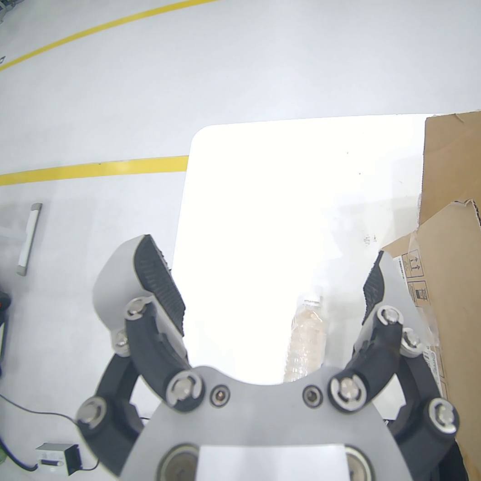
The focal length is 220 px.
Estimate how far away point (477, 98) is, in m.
1.050
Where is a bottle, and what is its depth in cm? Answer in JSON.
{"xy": [306, 336], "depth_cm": 40.2}
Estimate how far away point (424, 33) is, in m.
1.180
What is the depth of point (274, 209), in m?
0.466
